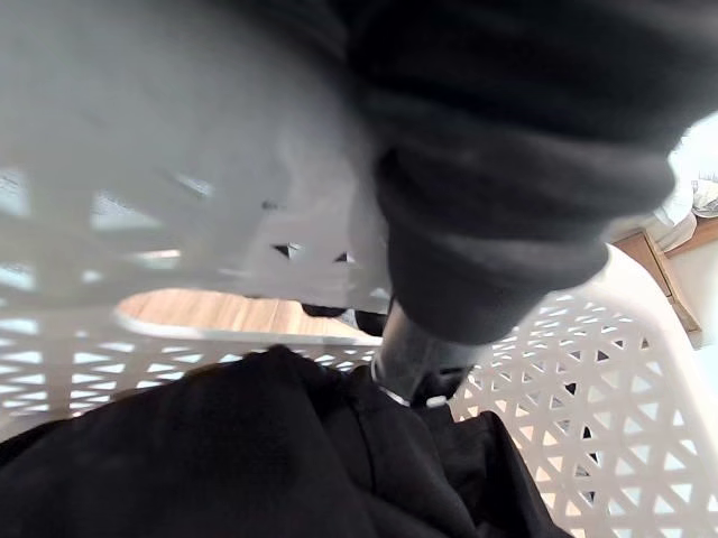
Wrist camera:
The range from the camera to the surface at <229, 286> is 8.1 cm.
Comparing the surface at <390, 438> with the surface at <213, 167>, the object at greater depth is the surface at <390, 438>.
Judging by eye, the surface at <357, 21> is 4.5 cm from the camera.
The 3D distance between the surface at <126, 250> and the surface at <213, 167> comes to 2.7 cm.
